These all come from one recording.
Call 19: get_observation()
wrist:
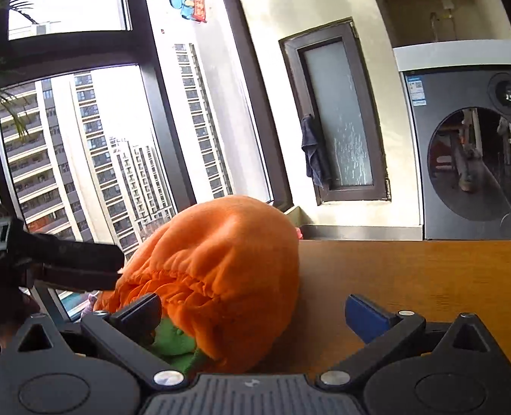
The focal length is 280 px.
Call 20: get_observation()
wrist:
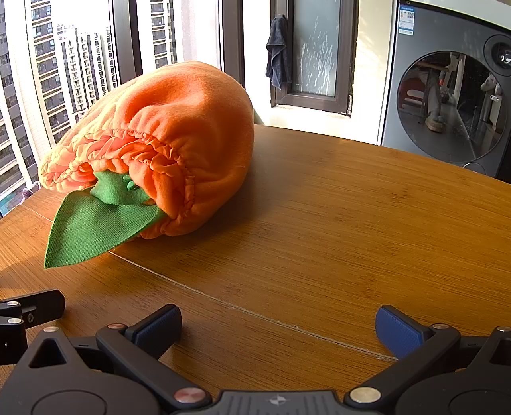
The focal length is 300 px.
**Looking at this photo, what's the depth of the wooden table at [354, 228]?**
20.7 centimetres

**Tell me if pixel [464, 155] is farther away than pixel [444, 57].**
yes

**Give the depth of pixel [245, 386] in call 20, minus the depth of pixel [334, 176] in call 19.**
-145.7 centimetres

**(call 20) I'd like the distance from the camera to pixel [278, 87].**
149.5 centimetres

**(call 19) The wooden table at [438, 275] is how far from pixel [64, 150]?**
108.7 centimetres

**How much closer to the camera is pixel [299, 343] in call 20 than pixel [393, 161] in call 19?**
117.0 centimetres

